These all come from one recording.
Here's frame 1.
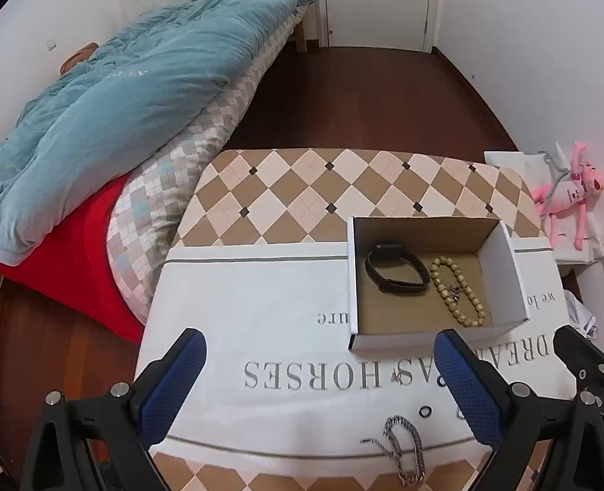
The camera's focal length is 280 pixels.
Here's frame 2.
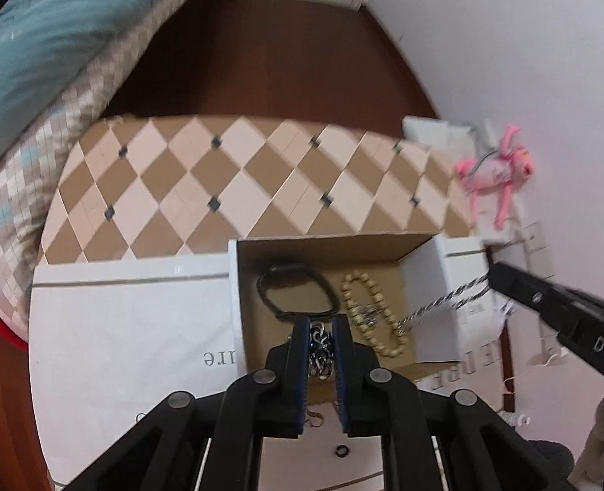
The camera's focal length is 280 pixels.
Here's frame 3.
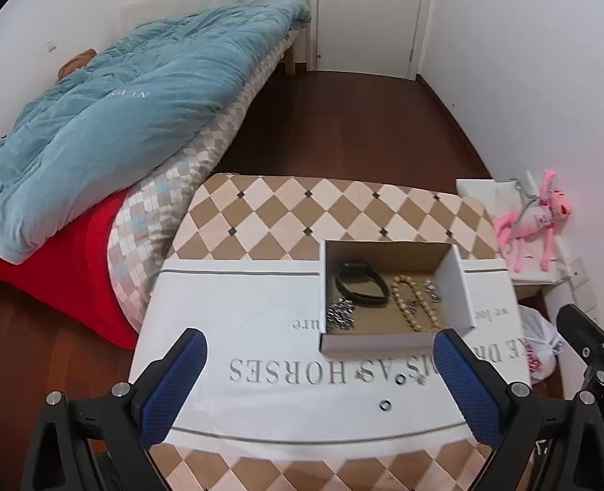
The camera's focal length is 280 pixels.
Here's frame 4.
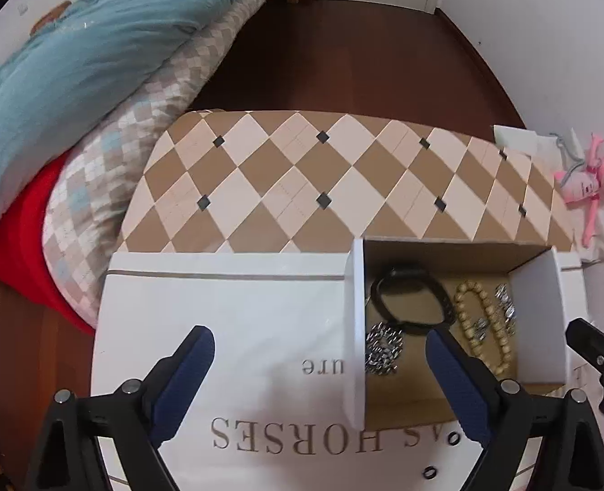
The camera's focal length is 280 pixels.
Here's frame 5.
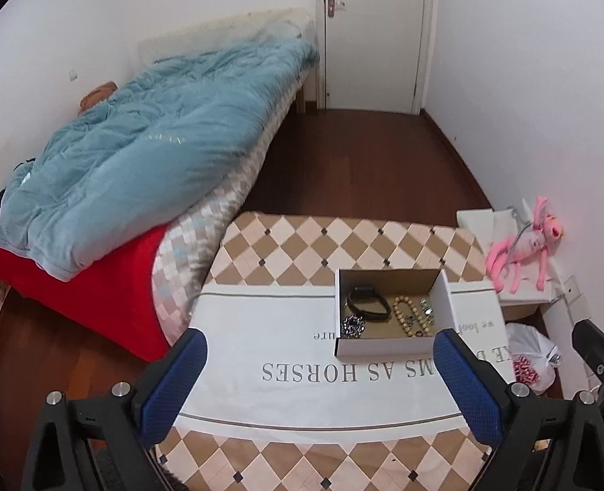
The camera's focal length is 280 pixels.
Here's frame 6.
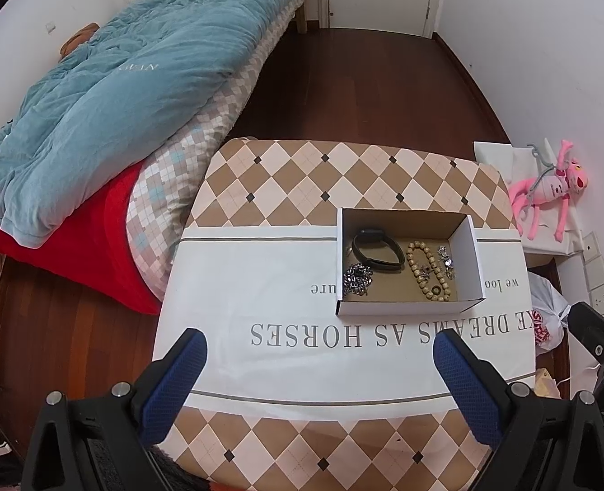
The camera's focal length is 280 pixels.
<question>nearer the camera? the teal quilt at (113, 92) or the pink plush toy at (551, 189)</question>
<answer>the teal quilt</answer>
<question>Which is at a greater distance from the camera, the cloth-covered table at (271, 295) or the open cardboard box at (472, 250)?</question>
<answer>the cloth-covered table</answer>
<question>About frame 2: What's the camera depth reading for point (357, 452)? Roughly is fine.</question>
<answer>0.21 metres</answer>
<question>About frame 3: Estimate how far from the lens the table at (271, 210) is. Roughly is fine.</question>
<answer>0.46 metres</answer>
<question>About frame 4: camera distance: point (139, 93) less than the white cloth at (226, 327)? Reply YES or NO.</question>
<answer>NO</answer>
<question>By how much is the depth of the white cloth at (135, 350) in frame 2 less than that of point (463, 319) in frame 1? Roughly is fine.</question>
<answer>0.06 metres</answer>
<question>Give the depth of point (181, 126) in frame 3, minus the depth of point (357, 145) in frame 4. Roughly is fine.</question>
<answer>0.21 metres</answer>
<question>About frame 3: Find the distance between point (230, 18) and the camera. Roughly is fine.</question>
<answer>1.21 metres</answer>
